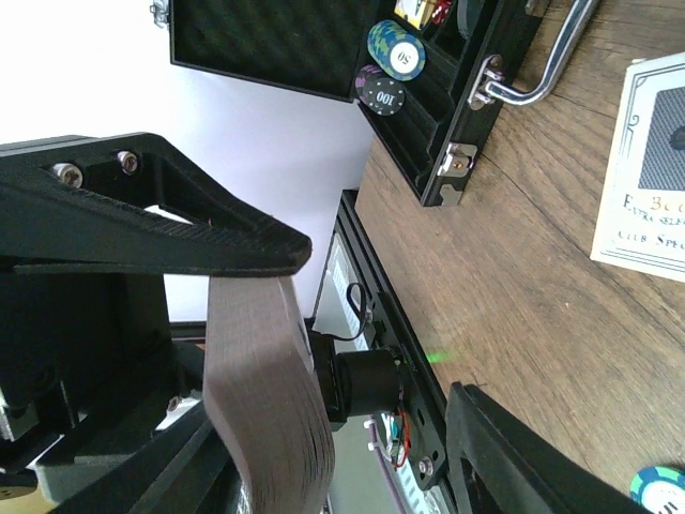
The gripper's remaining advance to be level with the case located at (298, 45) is 43.2 centimeters.
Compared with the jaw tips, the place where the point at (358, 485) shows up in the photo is lower.
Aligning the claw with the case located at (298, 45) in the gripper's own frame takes 5.3 centimeters to the left and 8.8 centimeters up.
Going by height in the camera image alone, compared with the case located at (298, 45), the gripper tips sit lower.
